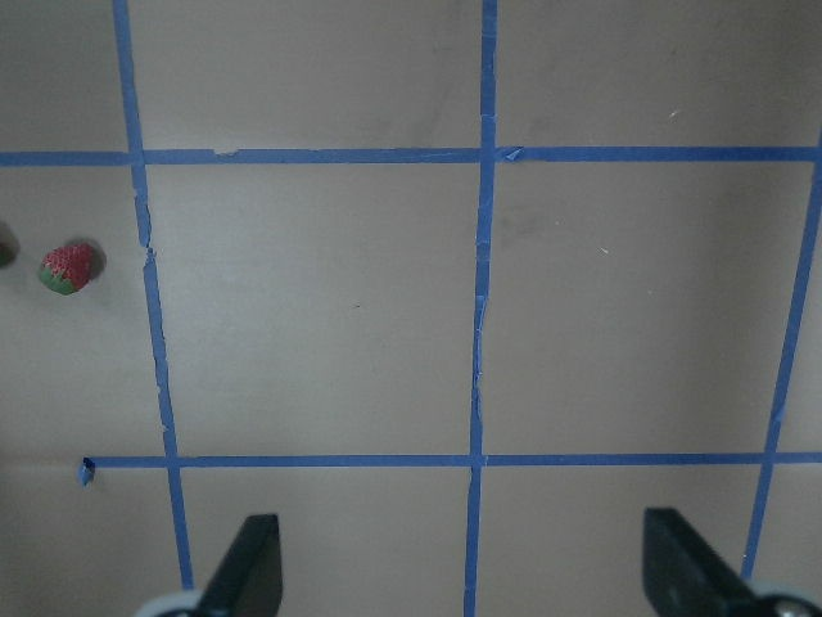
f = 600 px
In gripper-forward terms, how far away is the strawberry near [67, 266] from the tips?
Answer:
9.9 in
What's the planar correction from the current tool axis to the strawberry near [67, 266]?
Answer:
9.8 in to the left and 2.4 in up
